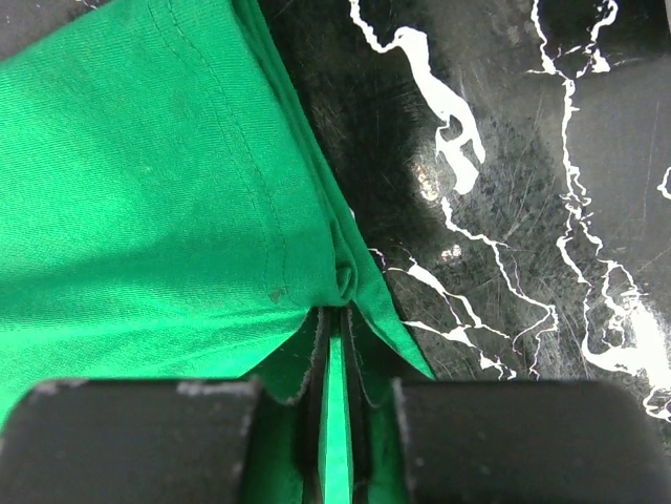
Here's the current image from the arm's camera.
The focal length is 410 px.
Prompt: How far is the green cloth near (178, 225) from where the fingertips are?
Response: Approximately 6 centimeters.

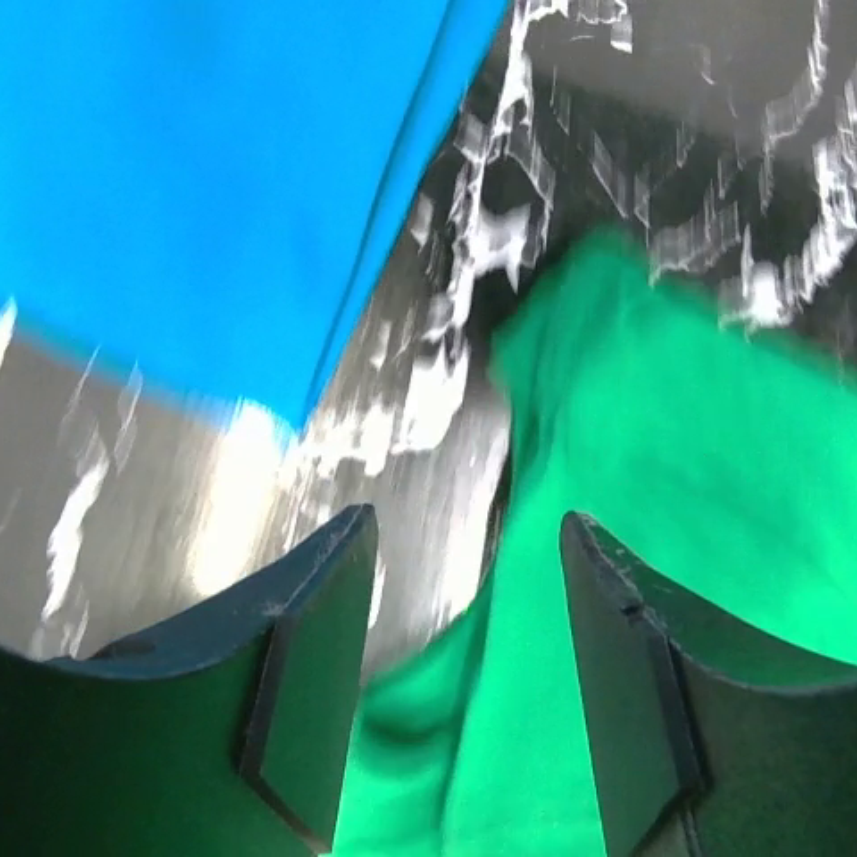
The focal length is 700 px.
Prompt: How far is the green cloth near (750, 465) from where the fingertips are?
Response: Approximately 11 centimeters.

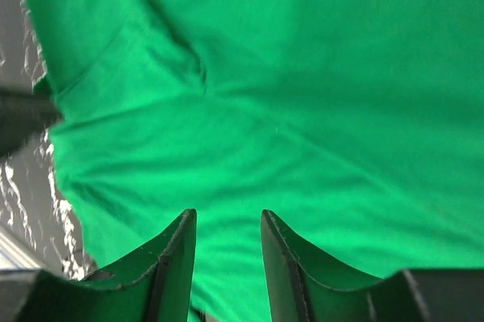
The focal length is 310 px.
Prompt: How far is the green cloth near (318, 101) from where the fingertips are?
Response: Approximately 8 centimeters.

